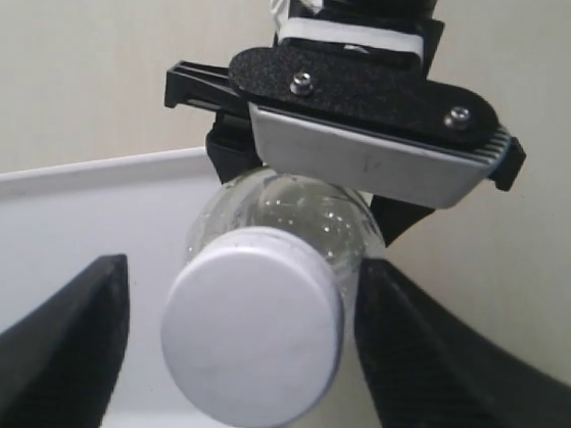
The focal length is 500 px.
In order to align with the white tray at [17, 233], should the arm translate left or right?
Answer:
left
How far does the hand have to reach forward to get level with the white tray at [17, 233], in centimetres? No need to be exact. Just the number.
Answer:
24
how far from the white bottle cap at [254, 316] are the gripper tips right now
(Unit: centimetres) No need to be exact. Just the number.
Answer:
1
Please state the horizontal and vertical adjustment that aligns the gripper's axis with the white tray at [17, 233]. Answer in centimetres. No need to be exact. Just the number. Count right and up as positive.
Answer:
[-17, -12]
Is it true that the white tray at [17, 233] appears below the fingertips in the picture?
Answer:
no
